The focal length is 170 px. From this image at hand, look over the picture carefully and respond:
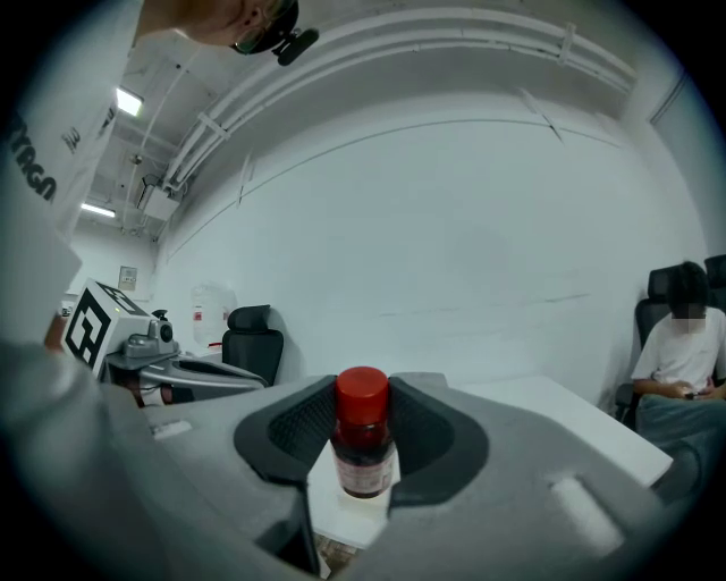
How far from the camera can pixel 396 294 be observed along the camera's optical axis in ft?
2.422

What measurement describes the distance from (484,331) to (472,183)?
2.251 feet

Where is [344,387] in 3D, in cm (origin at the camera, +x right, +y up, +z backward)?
(-1.3, -6.0, -9.6)

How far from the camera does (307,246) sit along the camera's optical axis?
0.913 m

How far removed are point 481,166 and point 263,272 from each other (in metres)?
1.390

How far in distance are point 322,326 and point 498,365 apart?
821 millimetres

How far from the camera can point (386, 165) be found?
81.6 centimetres

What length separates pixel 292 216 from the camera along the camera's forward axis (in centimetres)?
98.1

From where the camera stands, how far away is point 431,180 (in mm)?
732

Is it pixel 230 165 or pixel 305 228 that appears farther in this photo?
pixel 230 165

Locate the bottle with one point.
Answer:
(364, 444)

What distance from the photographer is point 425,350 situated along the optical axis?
67.6cm

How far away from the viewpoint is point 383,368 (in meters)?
0.724

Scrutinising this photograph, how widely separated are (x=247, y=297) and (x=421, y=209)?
1.195 m

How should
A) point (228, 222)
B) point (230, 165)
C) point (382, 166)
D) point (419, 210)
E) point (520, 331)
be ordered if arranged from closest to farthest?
1. point (520, 331)
2. point (419, 210)
3. point (382, 166)
4. point (228, 222)
5. point (230, 165)

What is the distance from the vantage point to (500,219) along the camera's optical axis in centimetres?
61.5

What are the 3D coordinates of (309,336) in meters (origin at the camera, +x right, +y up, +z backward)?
(-0.295, -0.246, -0.858)
